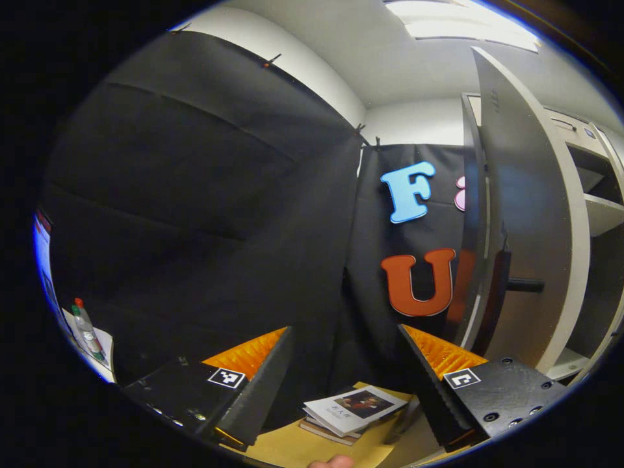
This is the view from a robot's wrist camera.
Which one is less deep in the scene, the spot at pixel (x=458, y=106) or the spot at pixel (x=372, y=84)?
the spot at pixel (x=458, y=106)

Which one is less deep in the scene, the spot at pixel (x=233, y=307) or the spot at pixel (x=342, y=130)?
the spot at pixel (x=233, y=307)

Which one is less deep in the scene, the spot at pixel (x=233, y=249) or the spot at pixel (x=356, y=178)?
the spot at pixel (x=233, y=249)

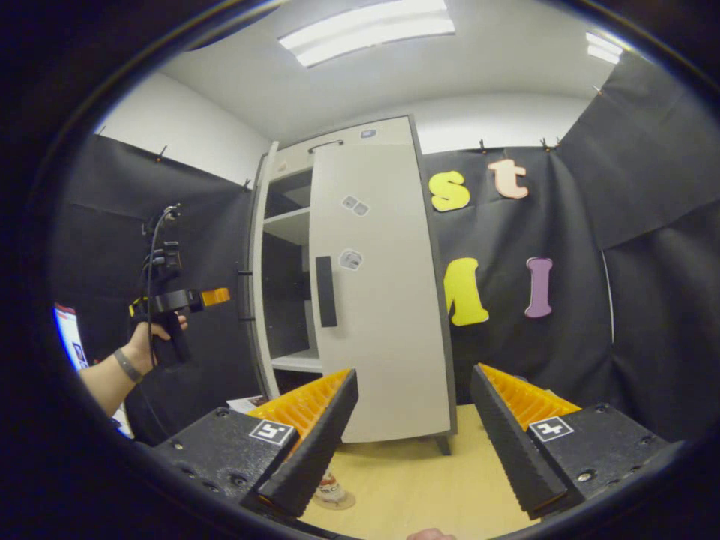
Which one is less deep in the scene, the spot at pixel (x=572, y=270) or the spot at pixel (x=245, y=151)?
the spot at pixel (x=572, y=270)

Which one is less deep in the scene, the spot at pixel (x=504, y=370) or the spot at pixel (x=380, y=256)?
the spot at pixel (x=380, y=256)

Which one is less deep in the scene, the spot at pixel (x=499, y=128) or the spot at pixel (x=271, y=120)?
the spot at pixel (x=499, y=128)

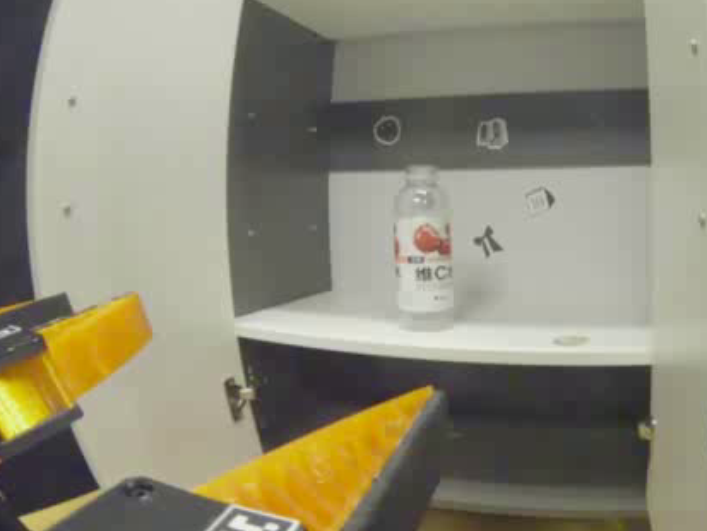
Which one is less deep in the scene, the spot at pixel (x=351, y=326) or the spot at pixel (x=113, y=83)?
the spot at pixel (x=113, y=83)

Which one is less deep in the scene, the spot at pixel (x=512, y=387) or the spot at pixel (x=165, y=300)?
the spot at pixel (x=165, y=300)

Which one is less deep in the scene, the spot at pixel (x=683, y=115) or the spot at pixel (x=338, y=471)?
the spot at pixel (x=338, y=471)

